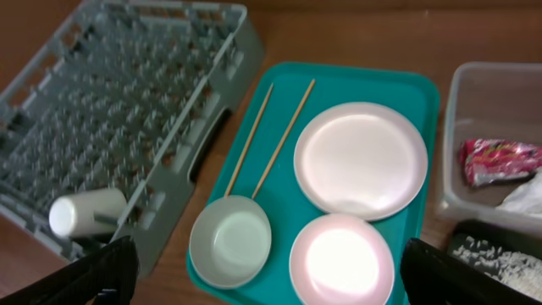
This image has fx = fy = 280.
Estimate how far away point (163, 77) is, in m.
0.586
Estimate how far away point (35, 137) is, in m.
0.618
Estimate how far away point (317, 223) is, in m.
0.350
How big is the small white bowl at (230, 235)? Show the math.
Physical size ≈ 12.1 cm
Edges: (229, 196), (229, 288)
Size in the image = 288 - 196 = 92 px
